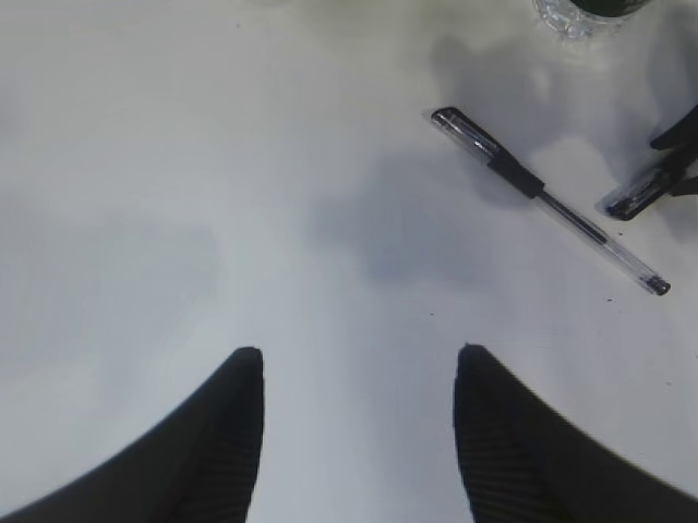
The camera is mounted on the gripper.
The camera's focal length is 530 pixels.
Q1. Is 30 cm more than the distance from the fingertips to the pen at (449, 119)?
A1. Yes.

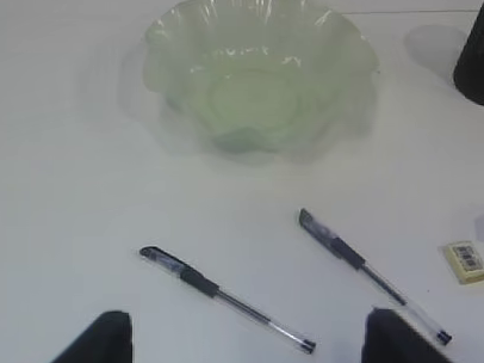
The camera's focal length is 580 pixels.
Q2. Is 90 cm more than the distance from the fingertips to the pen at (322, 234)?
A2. Yes.

